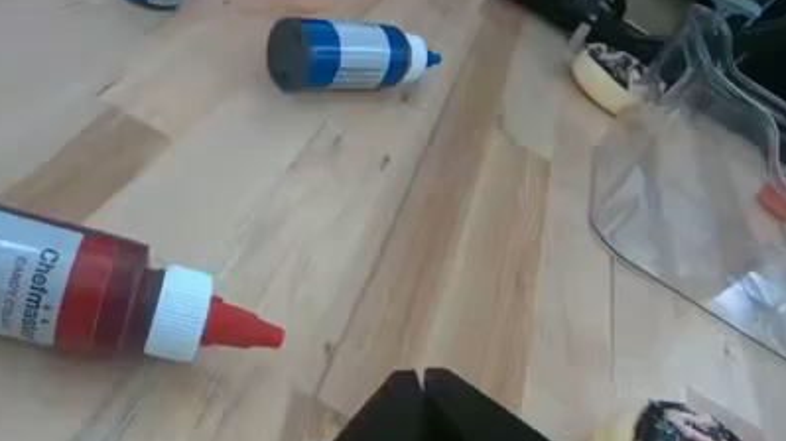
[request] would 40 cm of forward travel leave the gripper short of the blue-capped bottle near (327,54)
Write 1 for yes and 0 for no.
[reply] 0
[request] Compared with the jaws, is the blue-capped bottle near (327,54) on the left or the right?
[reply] It's left for the blue-capped bottle near (327,54).
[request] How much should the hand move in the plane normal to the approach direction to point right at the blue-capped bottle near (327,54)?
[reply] Shift 3.1 cm left and 5.6 cm up.
